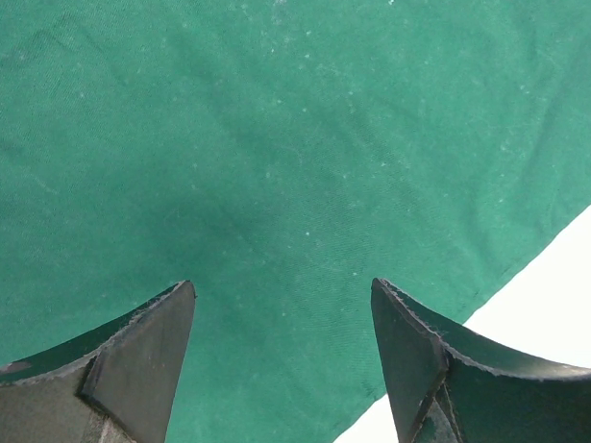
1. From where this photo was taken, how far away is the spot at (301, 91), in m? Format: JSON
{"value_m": 0.206}
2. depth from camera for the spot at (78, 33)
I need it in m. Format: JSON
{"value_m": 0.172}
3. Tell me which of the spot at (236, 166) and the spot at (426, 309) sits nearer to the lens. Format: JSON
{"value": "spot at (426, 309)"}
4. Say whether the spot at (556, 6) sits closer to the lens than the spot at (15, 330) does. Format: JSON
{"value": false}
